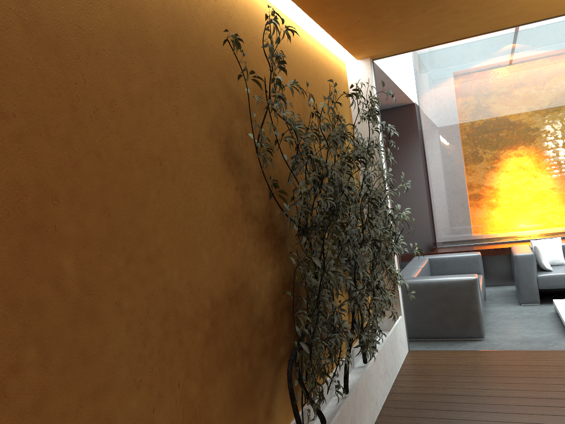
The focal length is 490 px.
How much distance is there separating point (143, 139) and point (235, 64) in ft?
3.28

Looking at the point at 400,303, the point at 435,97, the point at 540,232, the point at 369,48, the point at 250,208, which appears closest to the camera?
the point at 250,208

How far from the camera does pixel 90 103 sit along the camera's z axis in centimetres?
165

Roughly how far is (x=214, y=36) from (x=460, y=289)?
3805mm

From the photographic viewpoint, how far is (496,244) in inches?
305

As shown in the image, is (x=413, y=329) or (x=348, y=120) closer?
(x=348, y=120)

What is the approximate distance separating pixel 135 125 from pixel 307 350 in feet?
3.92

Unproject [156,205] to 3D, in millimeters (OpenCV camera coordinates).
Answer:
(-491, -25, 1915)

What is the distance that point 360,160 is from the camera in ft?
11.1

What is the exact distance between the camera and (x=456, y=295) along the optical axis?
5110 millimetres

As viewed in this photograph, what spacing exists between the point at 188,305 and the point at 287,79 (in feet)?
6.36

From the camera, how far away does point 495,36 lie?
25.3ft

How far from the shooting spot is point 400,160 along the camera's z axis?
794 cm

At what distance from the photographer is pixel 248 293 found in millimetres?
2518

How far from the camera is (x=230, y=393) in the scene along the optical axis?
2.26m

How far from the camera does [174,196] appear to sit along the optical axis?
2.02 m

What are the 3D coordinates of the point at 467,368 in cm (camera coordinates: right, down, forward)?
(163, 138, 432)

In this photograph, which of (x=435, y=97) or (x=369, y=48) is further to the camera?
(x=435, y=97)

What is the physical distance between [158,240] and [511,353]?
3929mm

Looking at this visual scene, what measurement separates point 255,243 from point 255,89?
920 mm

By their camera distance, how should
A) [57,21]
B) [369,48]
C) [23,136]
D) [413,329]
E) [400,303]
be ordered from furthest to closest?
[413,329] → [400,303] → [369,48] → [57,21] → [23,136]

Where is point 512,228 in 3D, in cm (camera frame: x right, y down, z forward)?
(366, 27, 780)

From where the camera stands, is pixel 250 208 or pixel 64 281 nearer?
pixel 64 281
